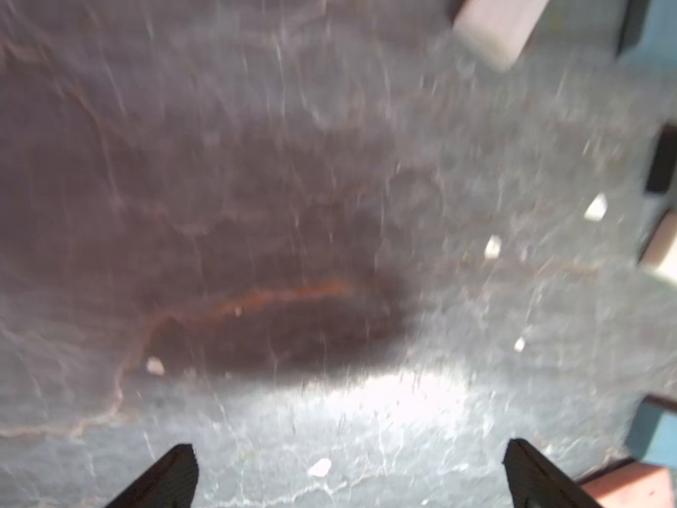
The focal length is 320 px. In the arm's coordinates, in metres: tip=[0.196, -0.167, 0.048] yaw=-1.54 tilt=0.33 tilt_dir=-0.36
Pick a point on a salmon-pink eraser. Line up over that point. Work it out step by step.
Salmon-pink eraser: pixel (633, 490)
Where the gripper would land: (338, 389)
Gap right in the image ≈ 0.140 m
Gap up in the image ≈ -0.053 m
Image right, in the arm's axes = (cos(yaw), sin(yaw)) = (cos(-1.54), sin(-1.54)) = (0.031, -1.000)
Image up, in the arm's axes = (-sin(yaw), cos(yaw)) = (1.000, 0.031)
Move = gap right * image right + gap up * image up = 0.140 * (0.031, -1.000) + (-0.053) * (1.000, 0.031) = (-0.049, -0.142) m
New position = tip + move = (0.196, -0.167) + (-0.049, -0.142) = (0.147, -0.309) m
Distance to move = sqrt((-0.049)^2 + (-0.142)^2) = 0.150 m
Lined up already (within 0.02 m)? 0.150 >= 0.02, so no
